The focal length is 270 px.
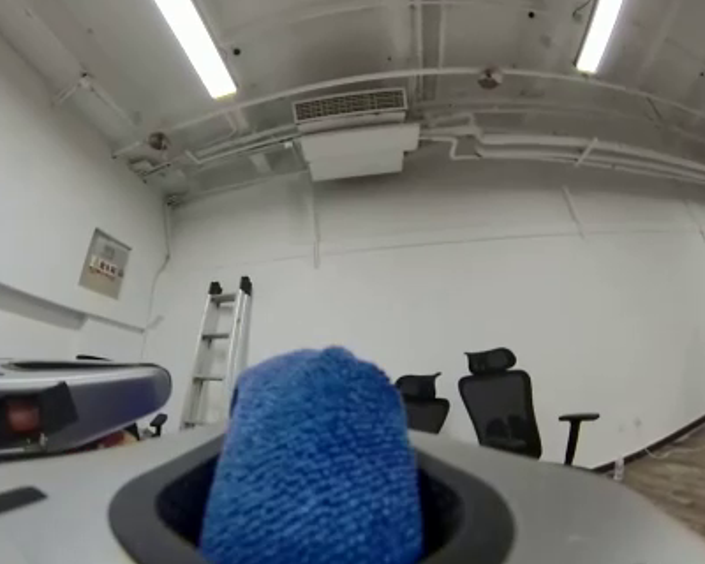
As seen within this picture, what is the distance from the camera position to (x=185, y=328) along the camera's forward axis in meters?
2.225

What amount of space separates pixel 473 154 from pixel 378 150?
2.873 ft

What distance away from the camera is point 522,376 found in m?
1.557

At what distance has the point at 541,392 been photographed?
1856mm

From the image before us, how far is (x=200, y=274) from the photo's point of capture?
243.7 centimetres

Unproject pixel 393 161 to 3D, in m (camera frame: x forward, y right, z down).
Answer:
(2.321, 0.394, -1.095)

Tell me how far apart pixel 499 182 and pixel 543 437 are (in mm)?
2352

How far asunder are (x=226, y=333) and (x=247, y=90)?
7.269 feet

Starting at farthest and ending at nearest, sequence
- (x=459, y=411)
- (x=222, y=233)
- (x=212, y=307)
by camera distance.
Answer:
1. (x=222, y=233)
2. (x=212, y=307)
3. (x=459, y=411)

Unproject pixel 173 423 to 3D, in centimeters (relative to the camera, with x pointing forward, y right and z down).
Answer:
(189.8, -158.1, 130.1)

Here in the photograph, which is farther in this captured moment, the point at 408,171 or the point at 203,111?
the point at 408,171

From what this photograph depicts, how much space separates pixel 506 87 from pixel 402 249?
1.930 meters

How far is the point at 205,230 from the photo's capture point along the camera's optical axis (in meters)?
2.627

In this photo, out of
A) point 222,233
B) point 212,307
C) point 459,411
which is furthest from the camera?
point 222,233

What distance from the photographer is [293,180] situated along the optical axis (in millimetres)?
2736

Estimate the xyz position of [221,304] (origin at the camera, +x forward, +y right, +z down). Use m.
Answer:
(2.288, -1.223, 0.207)

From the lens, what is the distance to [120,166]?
195.4 cm

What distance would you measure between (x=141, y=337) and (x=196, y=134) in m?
2.154

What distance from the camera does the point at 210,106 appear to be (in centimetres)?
194.8

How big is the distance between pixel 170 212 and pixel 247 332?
1877 millimetres

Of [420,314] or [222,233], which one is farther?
[222,233]

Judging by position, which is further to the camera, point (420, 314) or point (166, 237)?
point (166, 237)

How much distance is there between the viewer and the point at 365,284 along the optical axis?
228.0 centimetres
